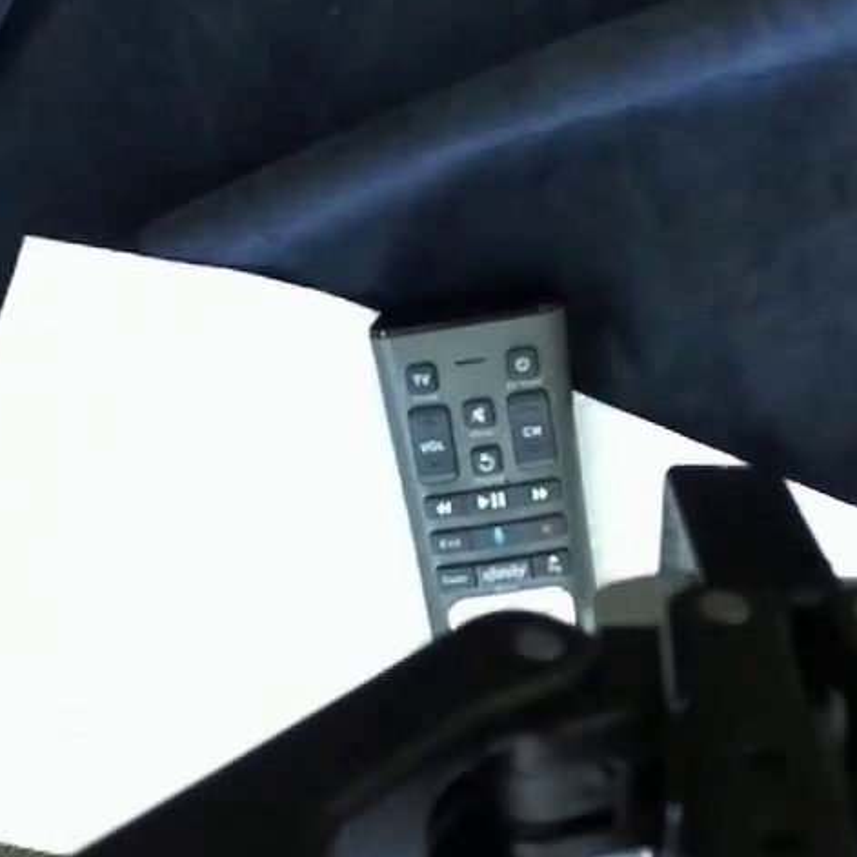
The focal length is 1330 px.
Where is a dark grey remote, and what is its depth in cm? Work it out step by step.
Location: (470, 373)
Edges: (403, 479), (577, 460)
Size in the image = √((577 - 403)² + (479 - 460)²) = 175 px
Actual size ≈ 4.6 cm
Depth = focal length × actual size / size in the image = 1330 × 4.6 / 175 = 35.0 cm
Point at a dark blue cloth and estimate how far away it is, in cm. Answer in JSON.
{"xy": [785, 50], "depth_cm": 35.2}
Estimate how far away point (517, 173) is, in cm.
35.9
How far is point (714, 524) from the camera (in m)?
0.15
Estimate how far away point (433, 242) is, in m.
0.36
